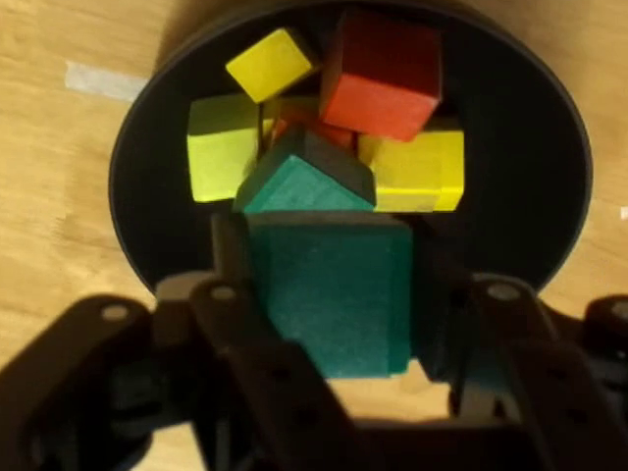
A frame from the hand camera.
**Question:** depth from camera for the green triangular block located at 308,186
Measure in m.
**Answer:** 0.26 m

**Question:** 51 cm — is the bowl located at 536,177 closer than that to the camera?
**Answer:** yes

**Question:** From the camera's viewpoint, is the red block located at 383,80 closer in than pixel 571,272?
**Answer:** yes

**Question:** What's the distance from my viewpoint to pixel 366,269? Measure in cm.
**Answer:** 16 cm

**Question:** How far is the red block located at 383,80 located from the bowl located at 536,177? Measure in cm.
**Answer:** 8 cm

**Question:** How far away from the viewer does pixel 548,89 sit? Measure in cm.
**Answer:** 25 cm

